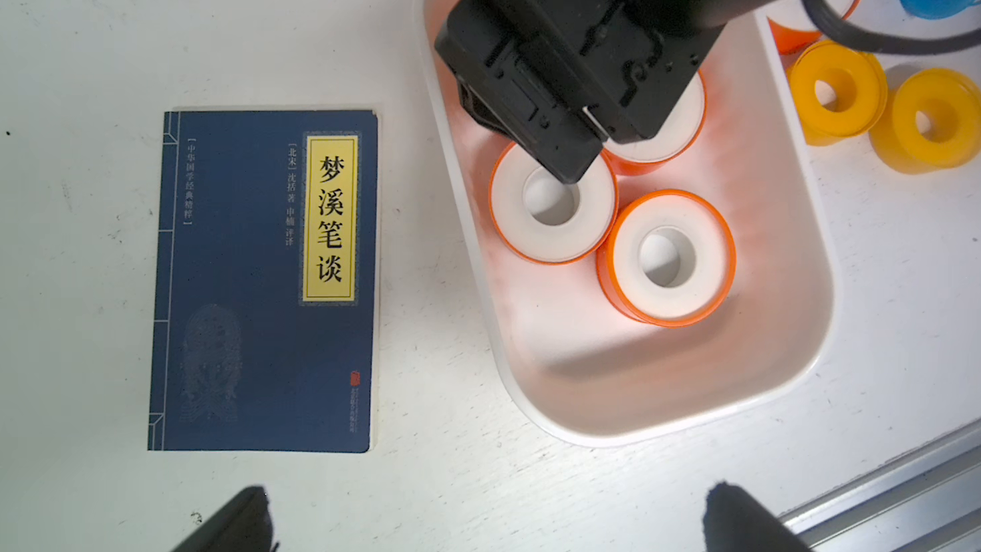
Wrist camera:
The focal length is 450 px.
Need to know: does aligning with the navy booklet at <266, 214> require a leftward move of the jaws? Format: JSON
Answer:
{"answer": true}
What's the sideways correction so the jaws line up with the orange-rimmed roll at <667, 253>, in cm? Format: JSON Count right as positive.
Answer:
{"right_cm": 9.9}
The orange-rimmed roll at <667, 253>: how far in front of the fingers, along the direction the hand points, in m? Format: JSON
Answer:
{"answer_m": 0.178}
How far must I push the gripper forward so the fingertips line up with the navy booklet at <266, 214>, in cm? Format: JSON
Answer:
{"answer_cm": 18.2}
